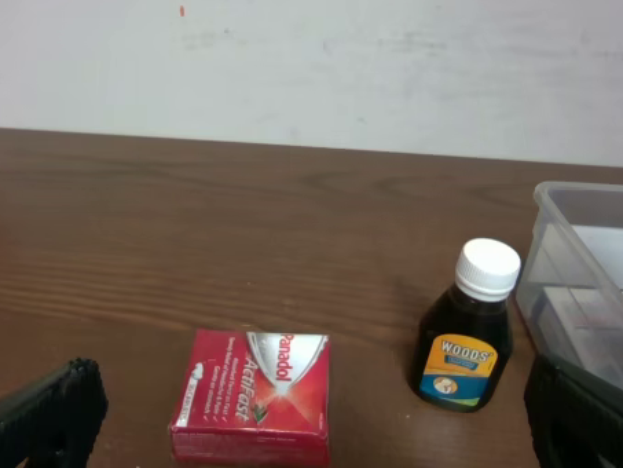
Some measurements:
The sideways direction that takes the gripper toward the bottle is right.
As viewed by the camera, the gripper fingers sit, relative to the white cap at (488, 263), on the left.
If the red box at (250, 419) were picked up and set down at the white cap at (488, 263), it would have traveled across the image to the right.
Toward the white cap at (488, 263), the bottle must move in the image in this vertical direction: up.
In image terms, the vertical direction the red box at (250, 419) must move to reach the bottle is up.
